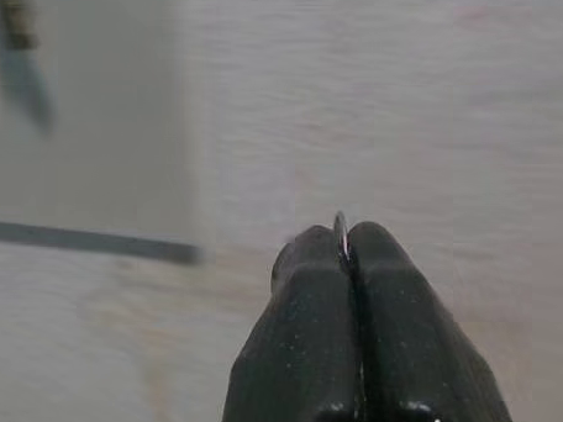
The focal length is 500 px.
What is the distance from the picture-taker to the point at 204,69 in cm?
14.6

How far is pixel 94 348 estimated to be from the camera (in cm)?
20.9

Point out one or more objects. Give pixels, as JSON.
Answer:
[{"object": "thin metal key ring", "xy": [340, 227]}]

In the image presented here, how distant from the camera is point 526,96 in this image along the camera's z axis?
0.127 m

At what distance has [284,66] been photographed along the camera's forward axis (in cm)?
14.1

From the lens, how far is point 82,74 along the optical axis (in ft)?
0.502

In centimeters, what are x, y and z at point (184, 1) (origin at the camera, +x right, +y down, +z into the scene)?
(-2.7, -5.8, 13.9)

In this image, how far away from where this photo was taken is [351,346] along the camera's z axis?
0.211 ft

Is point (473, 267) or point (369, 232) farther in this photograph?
point (473, 267)

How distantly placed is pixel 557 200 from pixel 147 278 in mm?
137

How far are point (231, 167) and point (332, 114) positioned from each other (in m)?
0.036

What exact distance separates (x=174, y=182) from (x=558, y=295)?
123 mm

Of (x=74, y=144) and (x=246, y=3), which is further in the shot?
(x=74, y=144)

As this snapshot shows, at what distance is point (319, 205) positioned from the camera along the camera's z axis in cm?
15.6

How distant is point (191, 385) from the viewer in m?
0.202

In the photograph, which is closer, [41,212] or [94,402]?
[41,212]

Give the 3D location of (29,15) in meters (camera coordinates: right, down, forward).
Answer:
(-0.074, -0.057, 0.149)

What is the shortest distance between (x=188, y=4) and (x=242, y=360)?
0.108m
